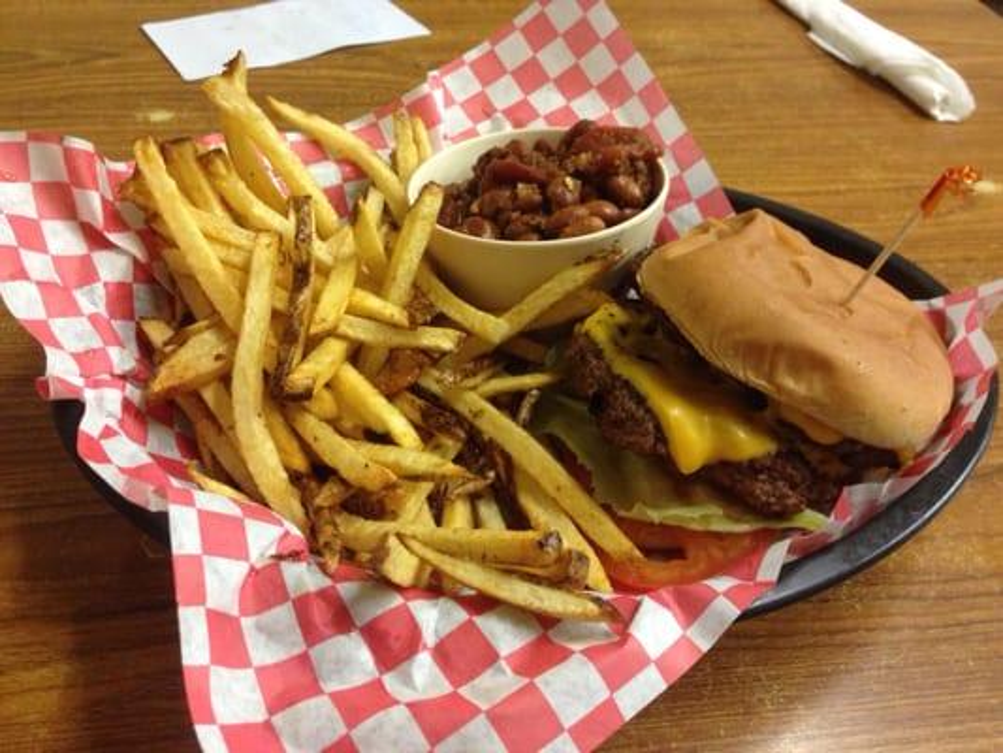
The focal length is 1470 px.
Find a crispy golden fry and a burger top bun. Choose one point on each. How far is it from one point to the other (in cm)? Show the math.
Crispy golden fry: at (254, 388), depth: about 44.6 cm
Burger top bun: at (804, 328), depth: about 44.3 cm
Gap across the image: about 16.8 cm
Depth gap = 44.6 - 44.3 = 0.3 cm
Distance = sqrt(gap across the image^2 + depth gap^2) = sqrt(16.8^2 + 0.3^2) = 16.8 cm
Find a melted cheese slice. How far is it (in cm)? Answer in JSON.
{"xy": [678, 396], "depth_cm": 45.8}
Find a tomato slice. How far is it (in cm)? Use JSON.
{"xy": [684, 548], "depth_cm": 46.7}
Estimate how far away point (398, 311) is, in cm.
47.1
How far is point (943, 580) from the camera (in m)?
0.47
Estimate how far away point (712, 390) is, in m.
0.47
